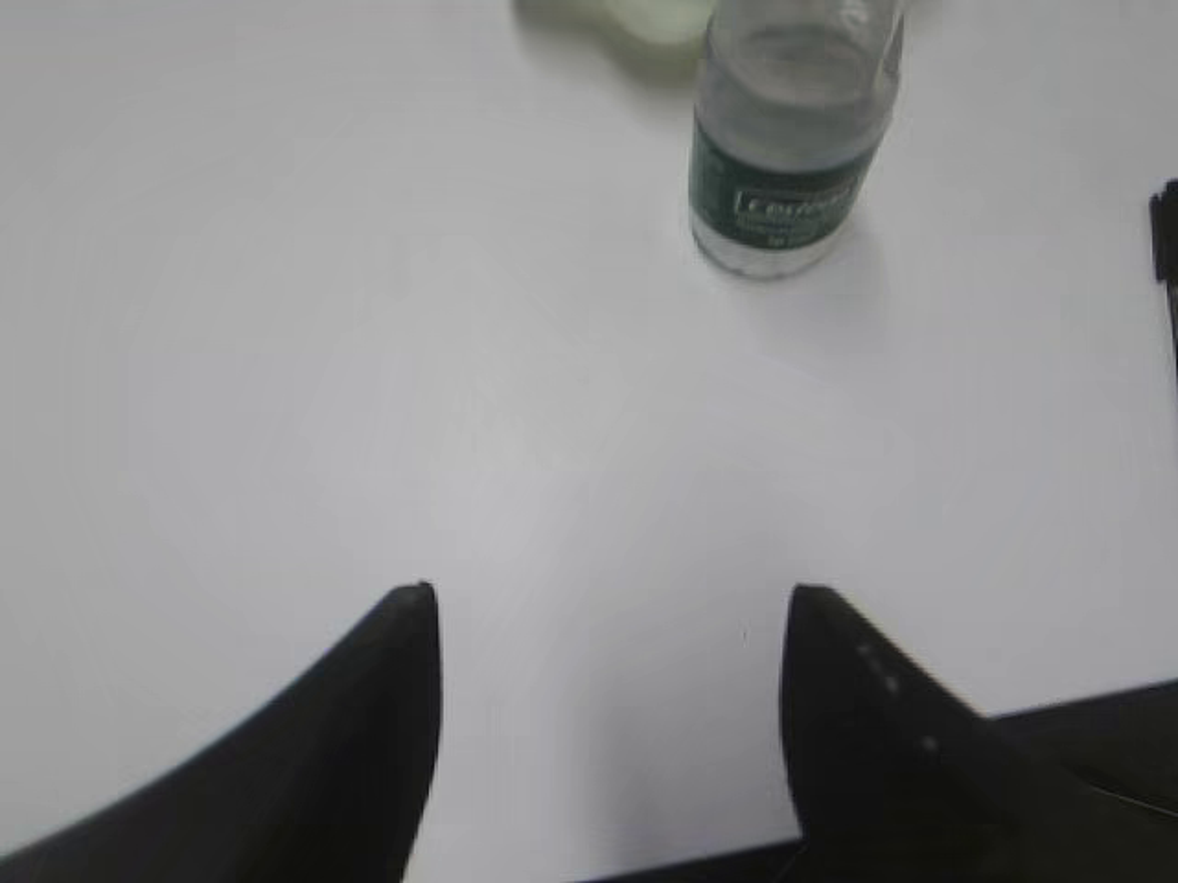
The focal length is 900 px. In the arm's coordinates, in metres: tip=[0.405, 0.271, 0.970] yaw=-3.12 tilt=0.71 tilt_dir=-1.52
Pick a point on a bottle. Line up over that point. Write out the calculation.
Bottle: at (799, 74)
Where the gripper would land: (609, 696)
Error right in the picture ≈ 0.052 m
Error up in the picture ≈ 0.161 m
Picture right, in the arm's axes = (cos(yaw), sin(yaw)) = (cos(-3.12), sin(-3.12)) = (-1.000, -0.022)
Picture up, in the arm's axes = (-sin(yaw), cos(yaw)) = (0.022, -1.000)
Move = error right · picture right + error up · picture up = 0.052 · (-1.000, -0.022) + 0.161 · (0.022, -1.000) = (-0.048, -0.162) m
Target = tip + move = (0.405, 0.271) + (-0.048, -0.162) = (0.357, 0.109) m
Distance to move = √((-0.048)² + (-0.162)²) = 0.169 m
Lined up before the move (within 0.02 m)? 0.169 ≥ 0.02, so no
